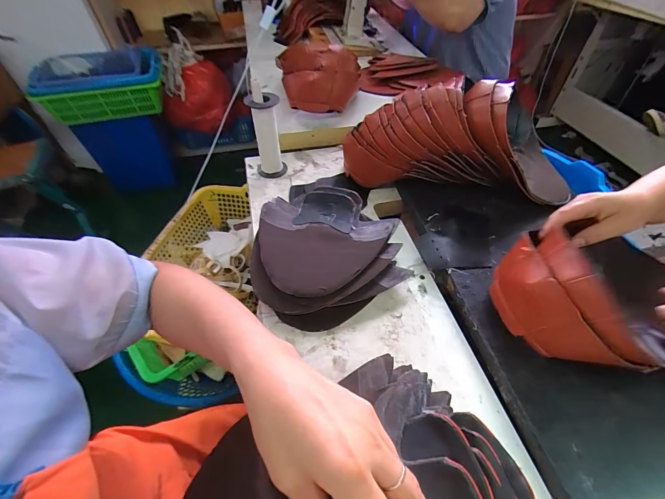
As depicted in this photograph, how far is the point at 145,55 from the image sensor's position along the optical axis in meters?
1.42

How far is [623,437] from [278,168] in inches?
24.33

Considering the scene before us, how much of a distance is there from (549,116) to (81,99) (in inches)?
108.74

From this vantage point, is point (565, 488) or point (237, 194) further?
point (237, 194)

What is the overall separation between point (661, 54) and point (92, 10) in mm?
2964

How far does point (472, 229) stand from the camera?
0.50m

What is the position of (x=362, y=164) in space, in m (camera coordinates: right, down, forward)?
(0.055, -0.155, 0.566)

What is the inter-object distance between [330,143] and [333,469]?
63.0cm

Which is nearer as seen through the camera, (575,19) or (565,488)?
(565,488)

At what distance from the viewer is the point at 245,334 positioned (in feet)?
0.76

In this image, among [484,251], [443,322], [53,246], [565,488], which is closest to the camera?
[53,246]

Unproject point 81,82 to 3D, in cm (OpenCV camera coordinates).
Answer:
(-111.2, -74.1, 137.4)

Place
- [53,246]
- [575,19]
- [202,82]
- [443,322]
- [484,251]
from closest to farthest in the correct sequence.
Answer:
1. [53,246]
2. [443,322]
3. [484,251]
4. [202,82]
5. [575,19]

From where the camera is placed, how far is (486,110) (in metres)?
0.49

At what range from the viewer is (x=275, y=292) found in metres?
0.41

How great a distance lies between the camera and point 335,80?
666mm

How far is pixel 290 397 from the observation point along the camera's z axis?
0.19 m

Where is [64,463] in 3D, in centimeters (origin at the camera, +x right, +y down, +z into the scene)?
(-17.9, 14.3, 20.7)

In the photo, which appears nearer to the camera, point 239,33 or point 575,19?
point 239,33

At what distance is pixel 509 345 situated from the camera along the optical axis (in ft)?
1.24

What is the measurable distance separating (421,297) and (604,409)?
0.730ft

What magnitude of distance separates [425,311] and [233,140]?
1.79 meters

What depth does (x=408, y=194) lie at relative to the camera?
0.60 metres
